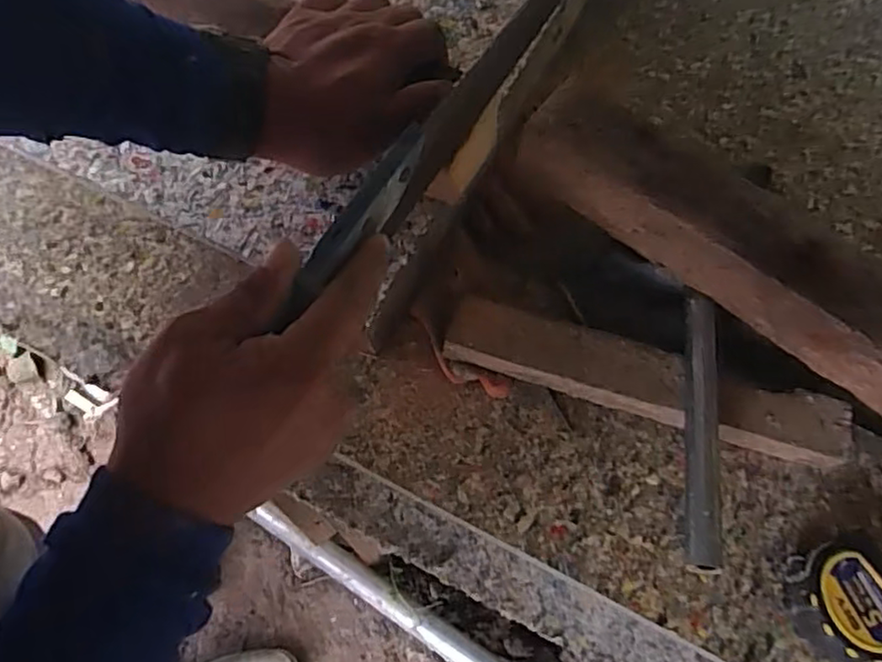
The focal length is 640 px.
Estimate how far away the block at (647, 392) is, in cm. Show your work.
Edges: (449, 325), (853, 443)
True size ≈ 29.6 cm
Size in pixels = √((853 − 449)² + (443 − 325)²) = 421 px
Depth = focal length × true size / size in pixels = 640 × 29.6 / 421 = 45.0 cm
